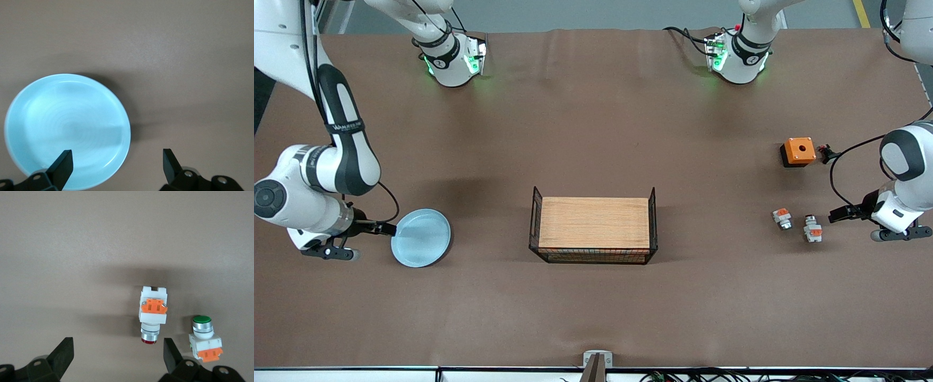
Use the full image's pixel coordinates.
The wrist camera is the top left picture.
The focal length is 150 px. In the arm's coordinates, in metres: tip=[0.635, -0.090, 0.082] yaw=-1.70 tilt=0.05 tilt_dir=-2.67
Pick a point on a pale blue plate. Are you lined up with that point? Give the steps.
Pale blue plate: pixel (67, 127)
Going straight down, the gripper lands at: (119, 124)
Error right in the picture ≈ -0.087 m
Error up in the picture ≈ -0.004 m
Picture right, in the arm's axes = (cos(yaw), sin(yaw)) = (cos(-1.70), sin(-1.70)) = (-0.129, -0.992)
Picture up, in the arm's axes = (-sin(yaw), cos(yaw)) = (0.992, -0.129)
Move = error right × picture right + error up × picture up = -0.087 × (-0.129, -0.992) + (-0.004) × (0.992, -0.129) = (0.007, 0.087) m
Target = tip + move = (0.635, -0.090) + (0.007, 0.087) = (0.642, -0.003) m
Distance to move = √(0.007² + 0.087²) = 0.087 m
Lined up (within 0.02 m)? 0.087 ≥ 0.02, so no
